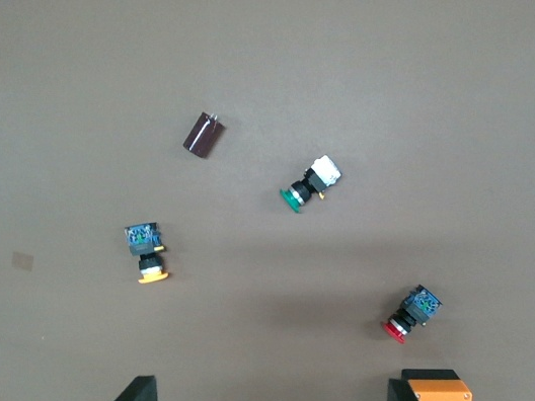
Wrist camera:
the little dark maroon cylindrical capacitor located at <205, 132> left/right of gripper: Left.
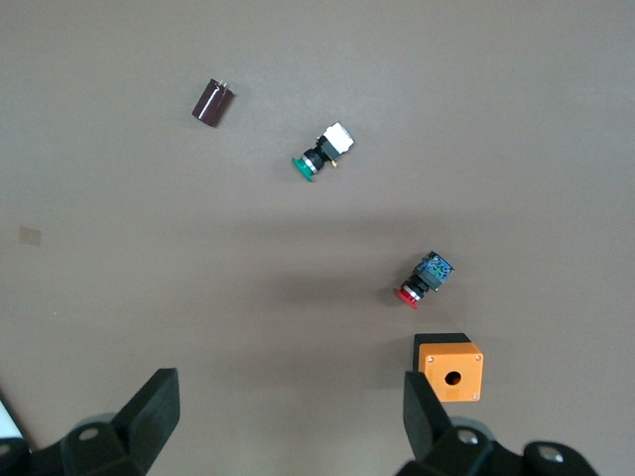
the little dark maroon cylindrical capacitor located at <214, 99> left/right of gripper: Left.
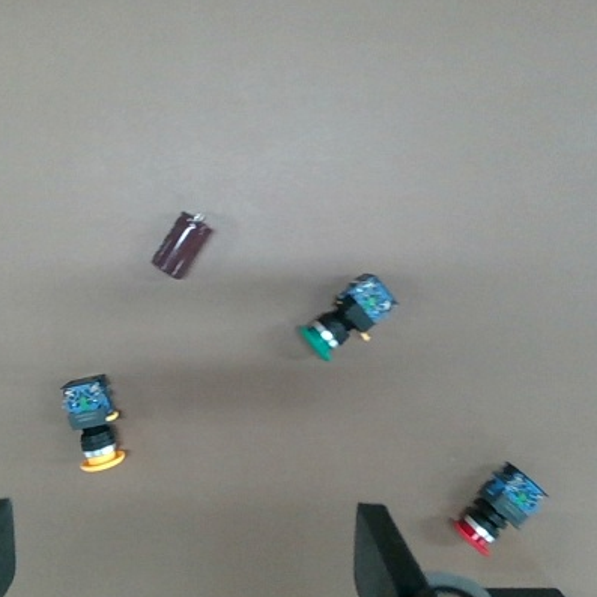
the little dark maroon cylindrical capacitor located at <175, 256> left/right of gripper: Left.
